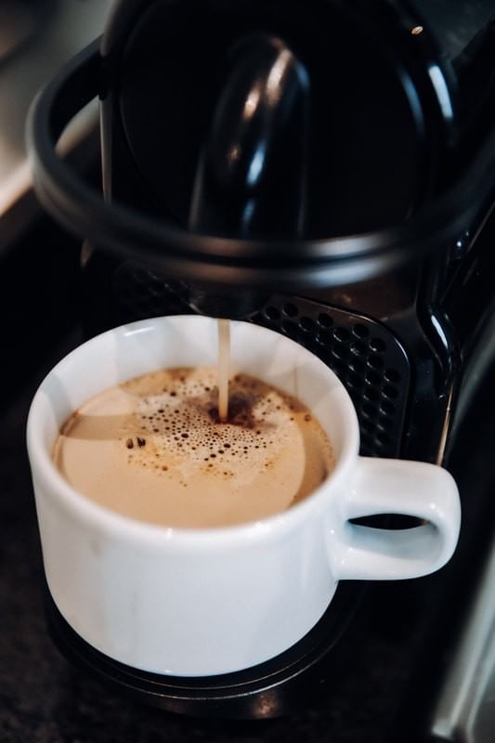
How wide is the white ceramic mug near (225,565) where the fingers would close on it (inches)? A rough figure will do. 4 inches
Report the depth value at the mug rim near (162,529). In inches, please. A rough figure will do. 14 inches
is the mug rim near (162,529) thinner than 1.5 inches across no
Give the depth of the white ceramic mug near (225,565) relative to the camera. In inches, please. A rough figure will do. 14 inches
